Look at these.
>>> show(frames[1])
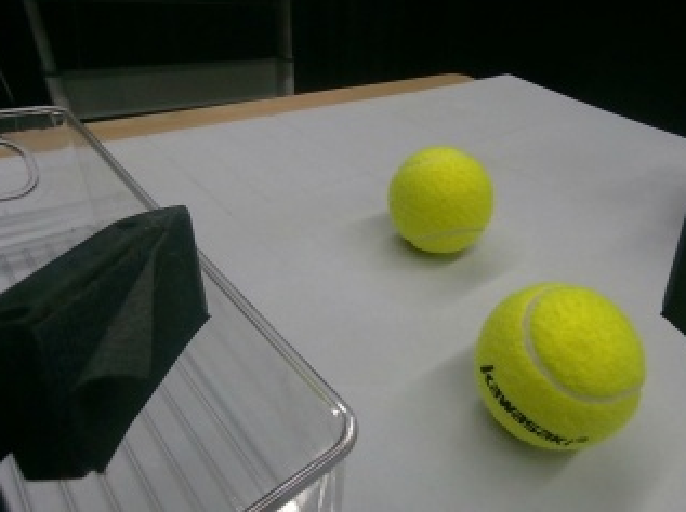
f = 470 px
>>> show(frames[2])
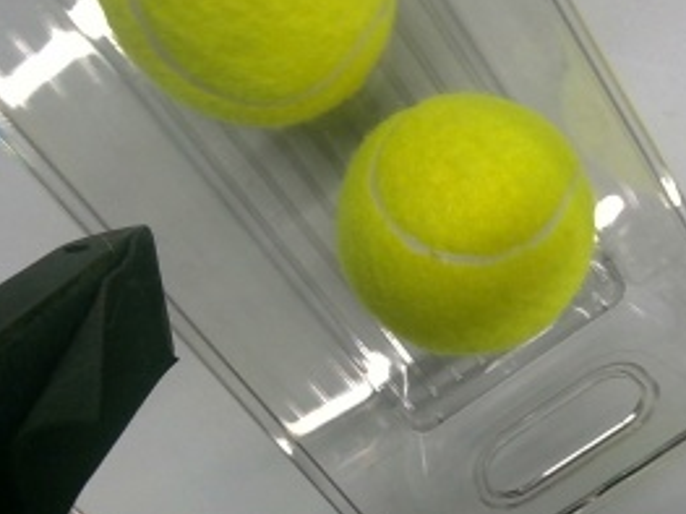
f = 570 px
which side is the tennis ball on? right
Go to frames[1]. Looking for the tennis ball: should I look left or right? right
